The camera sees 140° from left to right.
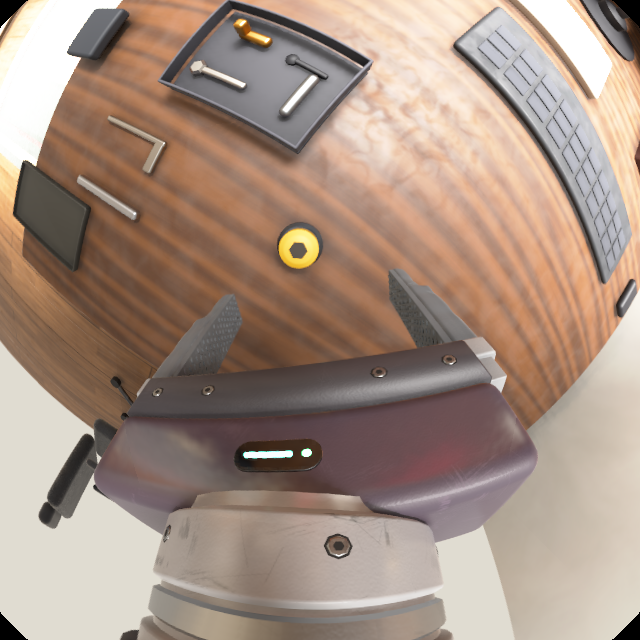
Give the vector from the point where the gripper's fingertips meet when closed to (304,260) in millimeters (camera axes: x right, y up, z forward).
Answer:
(-13, 54, 120)

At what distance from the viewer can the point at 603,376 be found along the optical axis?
479 millimetres

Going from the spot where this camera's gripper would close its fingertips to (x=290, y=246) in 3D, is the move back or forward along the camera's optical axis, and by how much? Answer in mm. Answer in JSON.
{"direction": "forward", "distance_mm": 112}

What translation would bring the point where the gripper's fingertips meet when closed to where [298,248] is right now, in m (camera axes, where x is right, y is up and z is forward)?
(-0.019, 0.067, 0.111)

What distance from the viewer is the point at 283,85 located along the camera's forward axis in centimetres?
22.8

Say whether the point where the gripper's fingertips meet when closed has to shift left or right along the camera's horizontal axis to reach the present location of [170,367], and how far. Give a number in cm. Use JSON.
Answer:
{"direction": "left", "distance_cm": 6.3}

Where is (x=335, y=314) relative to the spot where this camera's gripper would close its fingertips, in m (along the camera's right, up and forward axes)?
(0.028, -0.009, 0.196)

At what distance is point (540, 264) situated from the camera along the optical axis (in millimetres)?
338

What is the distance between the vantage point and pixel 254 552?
2.5cm

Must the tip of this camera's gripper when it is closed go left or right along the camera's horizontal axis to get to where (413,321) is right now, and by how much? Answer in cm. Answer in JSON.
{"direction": "right", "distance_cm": 5.4}

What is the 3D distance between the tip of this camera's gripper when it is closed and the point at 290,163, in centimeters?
20.6

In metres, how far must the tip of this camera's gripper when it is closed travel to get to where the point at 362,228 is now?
0.183

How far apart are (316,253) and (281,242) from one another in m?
0.044

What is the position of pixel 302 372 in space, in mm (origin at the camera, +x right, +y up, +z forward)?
(-5, -15, 74)

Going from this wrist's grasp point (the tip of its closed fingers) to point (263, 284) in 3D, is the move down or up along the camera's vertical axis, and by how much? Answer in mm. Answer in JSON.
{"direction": "up", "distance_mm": 33}

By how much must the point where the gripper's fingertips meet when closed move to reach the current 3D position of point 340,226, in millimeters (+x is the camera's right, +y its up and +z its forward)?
(32, 104, 137)

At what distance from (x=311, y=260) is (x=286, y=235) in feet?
0.140

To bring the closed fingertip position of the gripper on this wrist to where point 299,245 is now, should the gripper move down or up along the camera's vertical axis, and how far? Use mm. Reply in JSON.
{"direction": "up", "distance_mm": 70}

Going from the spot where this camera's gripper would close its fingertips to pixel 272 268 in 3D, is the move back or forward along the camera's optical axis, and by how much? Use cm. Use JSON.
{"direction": "forward", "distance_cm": 16.3}

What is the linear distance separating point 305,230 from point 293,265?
0.045m
